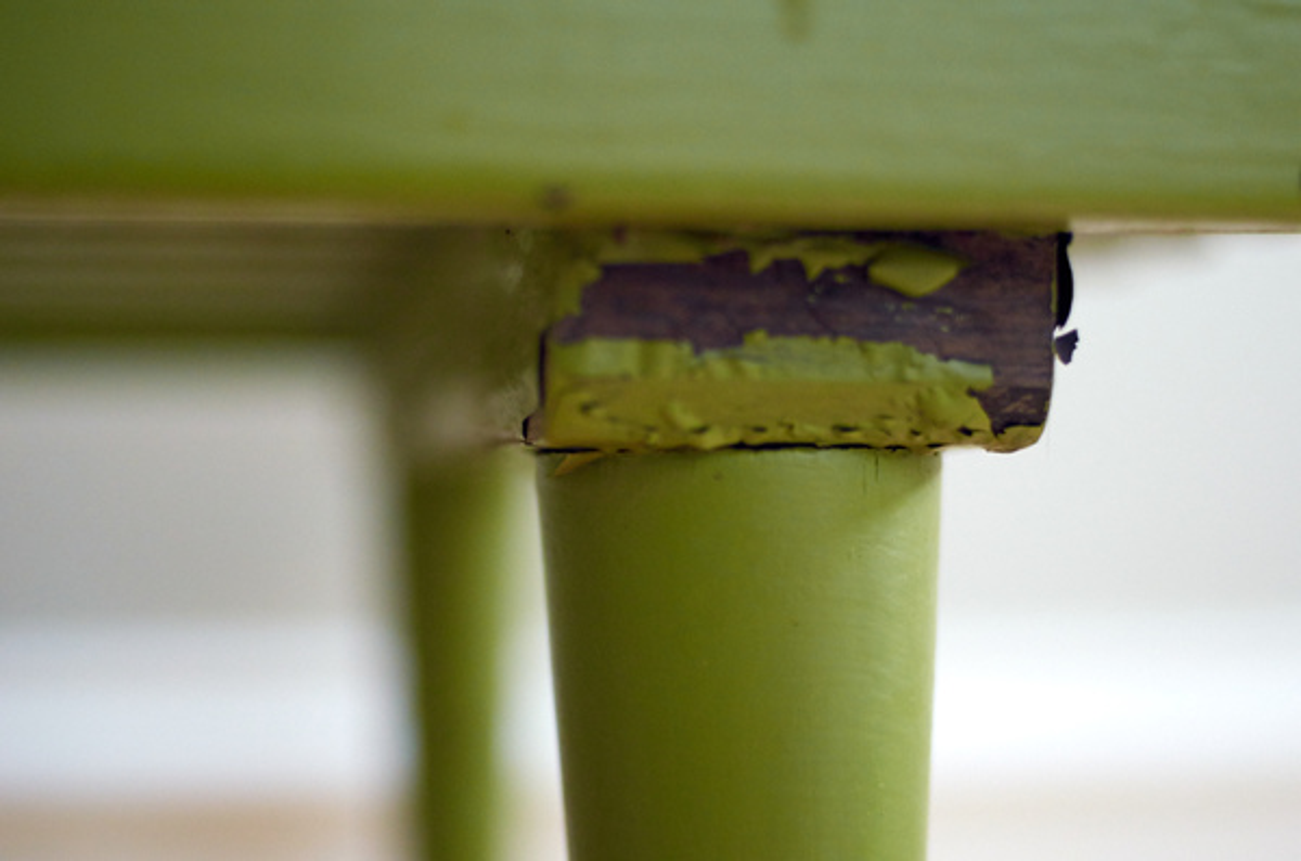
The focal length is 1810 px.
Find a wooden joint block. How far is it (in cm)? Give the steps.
Location: (801, 341)
Endpoints: (545, 354), (1057, 324)
Size in the image = sqrt((1057 - 545)^2 + (354 - 324)^2) = 513 px
Actual size: about 5.0 cm
Depth = focal length * actual size / size in the image = 1810 * 5.0 / 513 = 17.6 cm
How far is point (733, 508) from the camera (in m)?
0.187
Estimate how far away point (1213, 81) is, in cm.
16.1
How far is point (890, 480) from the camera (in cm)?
19.4
